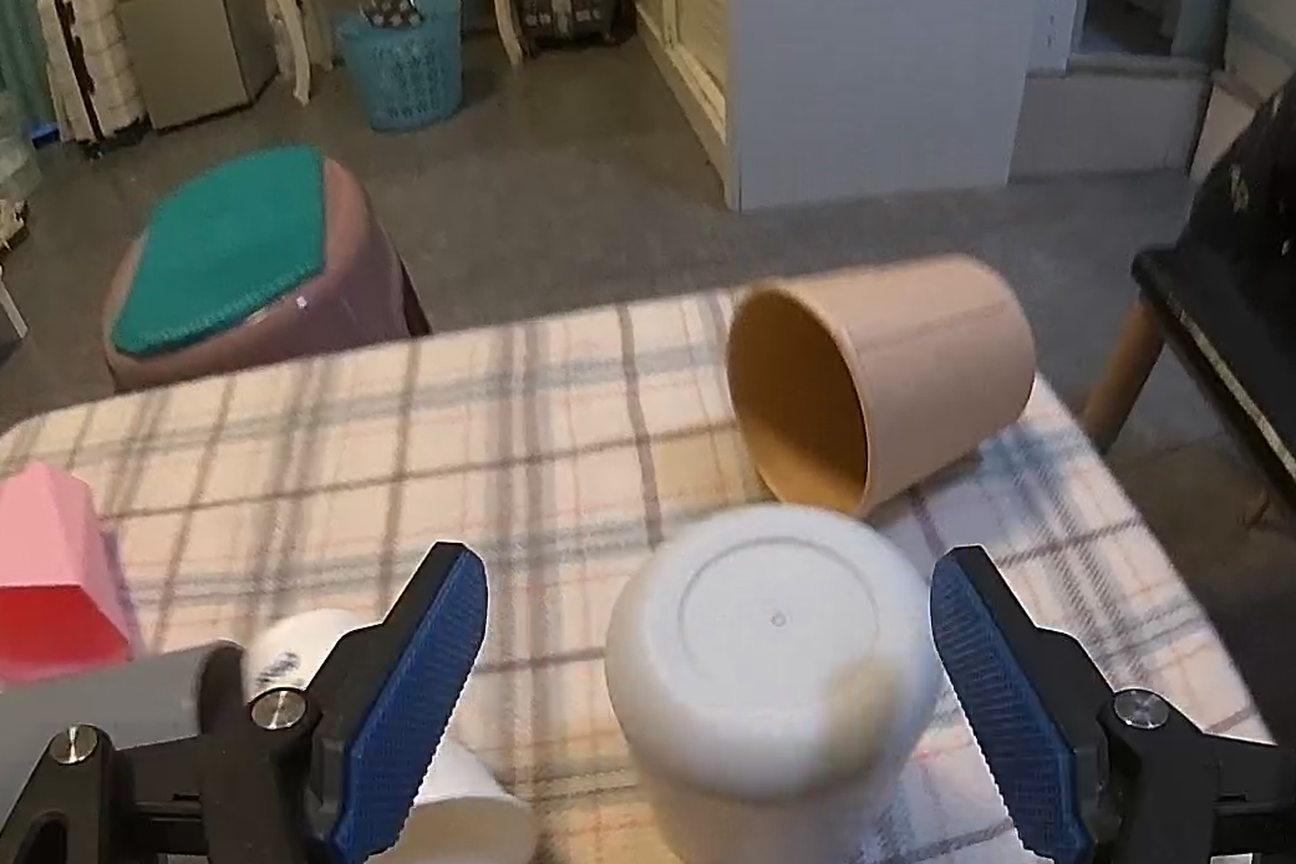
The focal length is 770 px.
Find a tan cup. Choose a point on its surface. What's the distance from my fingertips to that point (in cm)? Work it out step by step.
Where the fingertips would meet: at (705, 559), depth ≈ 13.1 cm
Tan cup: at (869, 379), depth ≈ 22.6 cm
Forward = object depth - fingertip depth = 22.6 - 13.1 = 9.5 cm
Right of the fingertips ≈ 4.9 cm
Down from the fingertips ≈ -2.9 cm
Straight-line distance = √(forward² + right² + down²) = √(9.5² + 4.9² + (-2.9)²) = 11.1 cm
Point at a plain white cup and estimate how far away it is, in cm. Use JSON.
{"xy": [468, 840], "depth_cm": 15.8}
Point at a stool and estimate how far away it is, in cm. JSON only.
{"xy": [357, 300], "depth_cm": 53.9}
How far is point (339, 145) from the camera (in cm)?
184.1
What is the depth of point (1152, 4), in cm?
195.8
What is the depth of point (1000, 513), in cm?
27.7
